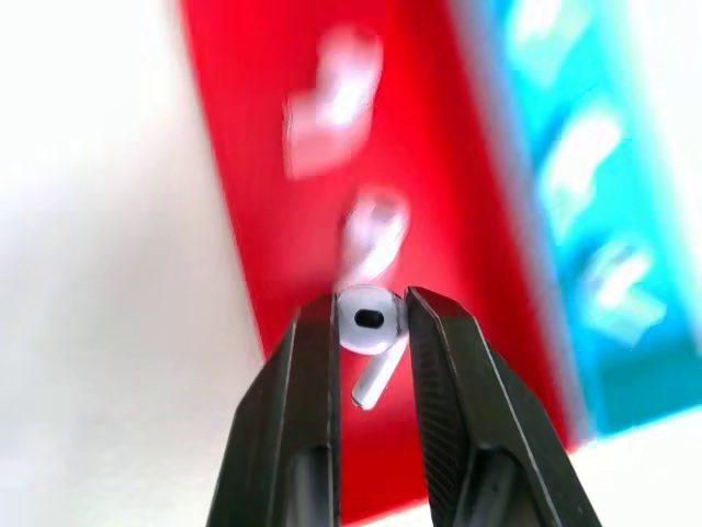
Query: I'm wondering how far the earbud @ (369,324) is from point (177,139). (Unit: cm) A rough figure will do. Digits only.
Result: 11
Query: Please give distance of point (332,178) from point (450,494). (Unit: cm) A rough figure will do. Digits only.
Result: 12
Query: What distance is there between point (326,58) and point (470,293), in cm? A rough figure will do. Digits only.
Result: 11
